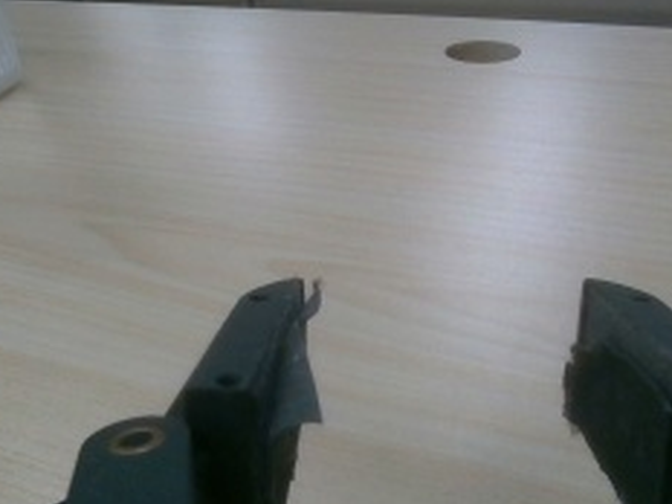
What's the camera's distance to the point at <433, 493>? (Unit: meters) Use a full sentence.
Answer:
Relative to the camera, the point at <433, 493> sits at a depth of 0.163 m.
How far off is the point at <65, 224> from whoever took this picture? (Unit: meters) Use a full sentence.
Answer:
In camera coordinates, the point at <65, 224> has a depth of 0.304 m.
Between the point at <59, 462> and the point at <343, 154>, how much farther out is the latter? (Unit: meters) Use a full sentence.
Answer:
The difference in camera distance, the point at <343, 154> minus the point at <59, 462>, is 0.166 m.
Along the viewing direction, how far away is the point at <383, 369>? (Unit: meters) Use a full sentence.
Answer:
The z-distance from the camera to the point at <383, 369> is 0.205 m.
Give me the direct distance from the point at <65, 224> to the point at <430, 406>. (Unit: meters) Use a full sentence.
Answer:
Going straight from the point at <65, 224> to the point at <430, 406> covers 0.202 m.
